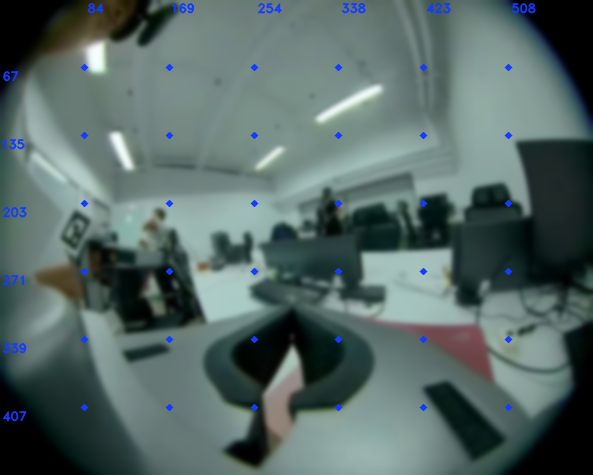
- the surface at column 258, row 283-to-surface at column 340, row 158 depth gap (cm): 250
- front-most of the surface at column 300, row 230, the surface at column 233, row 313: surface at column 233, row 313
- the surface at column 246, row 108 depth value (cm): 204
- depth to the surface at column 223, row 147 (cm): 309
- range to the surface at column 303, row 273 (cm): 85
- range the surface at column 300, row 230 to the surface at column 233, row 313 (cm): 430
